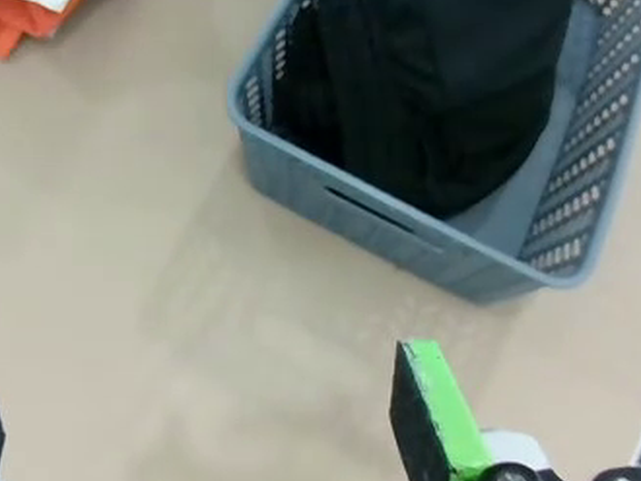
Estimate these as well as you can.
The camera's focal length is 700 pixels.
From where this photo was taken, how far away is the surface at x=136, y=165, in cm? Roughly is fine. 49 cm
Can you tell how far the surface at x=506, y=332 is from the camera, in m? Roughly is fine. 0.48 m
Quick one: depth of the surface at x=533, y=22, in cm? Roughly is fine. 38 cm
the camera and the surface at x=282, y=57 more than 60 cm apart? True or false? False
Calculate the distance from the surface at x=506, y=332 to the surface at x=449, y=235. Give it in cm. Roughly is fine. 14 cm
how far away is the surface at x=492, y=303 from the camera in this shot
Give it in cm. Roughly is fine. 47 cm
